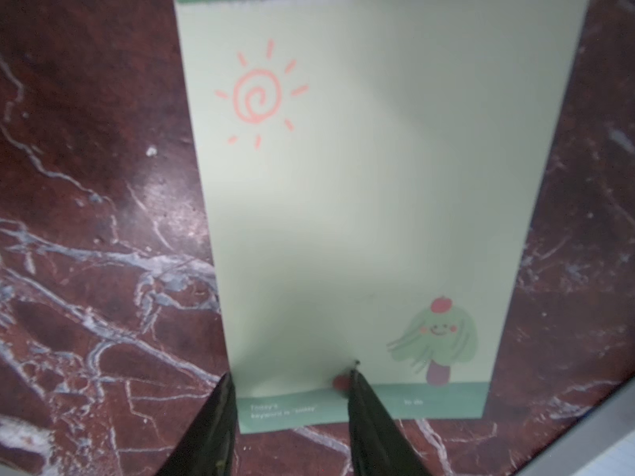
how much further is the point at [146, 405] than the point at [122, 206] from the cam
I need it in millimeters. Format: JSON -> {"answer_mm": 28}
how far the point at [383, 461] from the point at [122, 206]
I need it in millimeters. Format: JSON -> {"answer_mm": 98}
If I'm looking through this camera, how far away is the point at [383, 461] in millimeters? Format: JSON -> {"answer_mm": 64}
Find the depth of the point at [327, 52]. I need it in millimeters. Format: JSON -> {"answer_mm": 62}
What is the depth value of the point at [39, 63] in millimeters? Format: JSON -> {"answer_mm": 65}
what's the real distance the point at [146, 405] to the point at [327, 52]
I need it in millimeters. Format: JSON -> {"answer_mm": 139}
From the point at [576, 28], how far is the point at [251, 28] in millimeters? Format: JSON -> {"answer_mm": 89}
